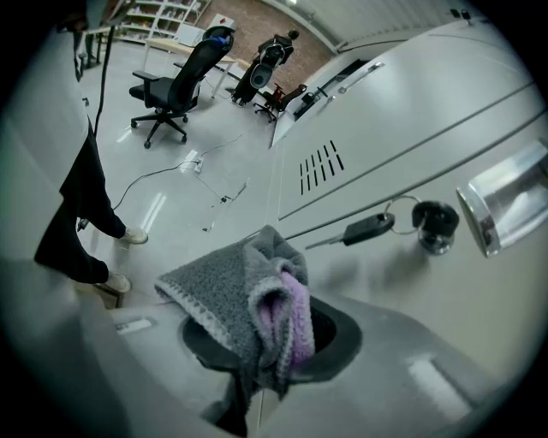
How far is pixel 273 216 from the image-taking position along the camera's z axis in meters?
0.192

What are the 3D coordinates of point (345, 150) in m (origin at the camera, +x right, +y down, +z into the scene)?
(0.078, -0.075, 0.122)

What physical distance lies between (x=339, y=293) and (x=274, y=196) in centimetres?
17.2

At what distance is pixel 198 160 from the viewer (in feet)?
3.785

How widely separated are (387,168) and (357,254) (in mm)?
72

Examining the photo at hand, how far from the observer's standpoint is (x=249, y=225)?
25.3cm

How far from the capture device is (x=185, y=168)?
3.448ft

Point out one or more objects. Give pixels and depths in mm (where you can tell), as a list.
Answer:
- lock (434, 223)
- key (369, 227): 51 mm

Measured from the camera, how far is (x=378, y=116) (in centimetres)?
9.6

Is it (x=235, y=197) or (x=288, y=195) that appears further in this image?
(x=235, y=197)

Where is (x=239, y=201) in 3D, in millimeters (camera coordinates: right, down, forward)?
(-114, -57, 404)

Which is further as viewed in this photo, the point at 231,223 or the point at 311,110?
the point at 231,223

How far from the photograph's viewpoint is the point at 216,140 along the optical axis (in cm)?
142.0

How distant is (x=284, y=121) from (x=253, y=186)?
2993 mm

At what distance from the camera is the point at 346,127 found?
0.435 feet

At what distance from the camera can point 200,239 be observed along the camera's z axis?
0.926 metres

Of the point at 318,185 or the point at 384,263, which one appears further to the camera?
the point at 318,185

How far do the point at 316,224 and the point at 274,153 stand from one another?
26.8 centimetres
